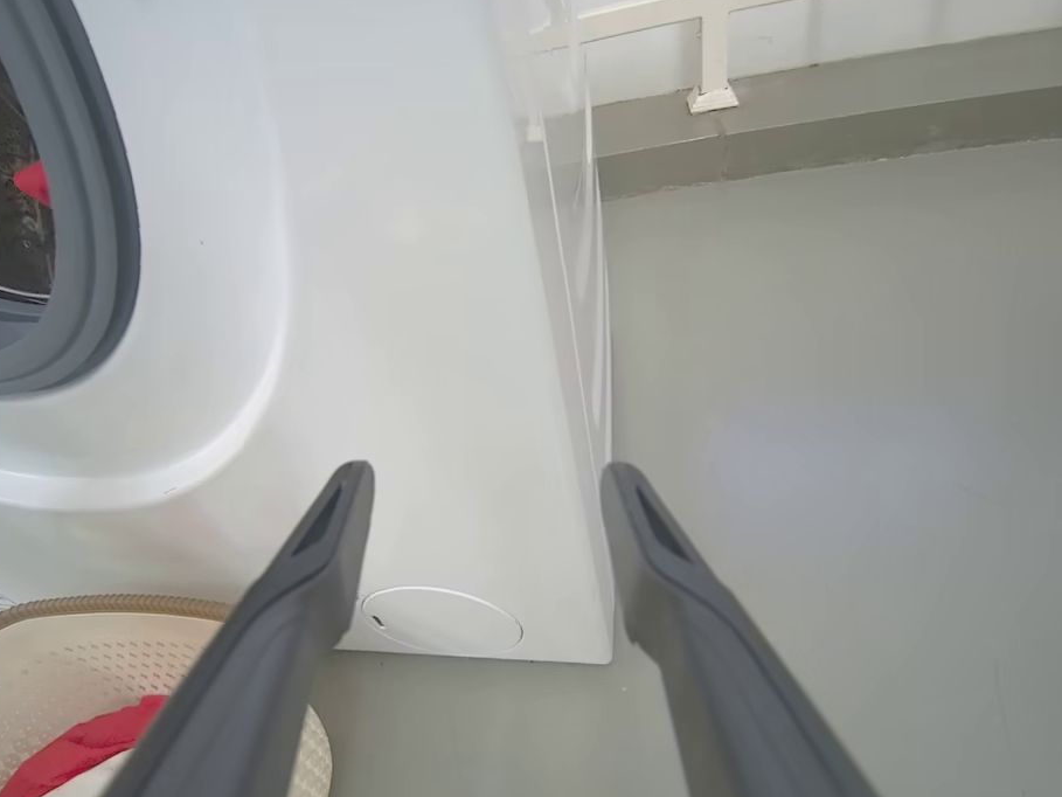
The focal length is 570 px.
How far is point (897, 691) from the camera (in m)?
0.33
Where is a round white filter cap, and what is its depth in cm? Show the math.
Position in the image: (439, 622)
Opposite edges: (368, 616), (520, 625)
Size in the image = √((520 - 368)² + (625 - 616)²) = 152 px
Physical size ≈ 10.1 cm
Depth = focal length × physical size / size in the image = 570 × 10.1 / 152 = 37.9 cm
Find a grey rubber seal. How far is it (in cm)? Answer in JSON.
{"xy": [102, 200], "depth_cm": 19.8}
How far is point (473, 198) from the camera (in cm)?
15.7
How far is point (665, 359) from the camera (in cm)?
58.9
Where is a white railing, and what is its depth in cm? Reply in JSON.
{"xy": [714, 37], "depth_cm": 75.2}
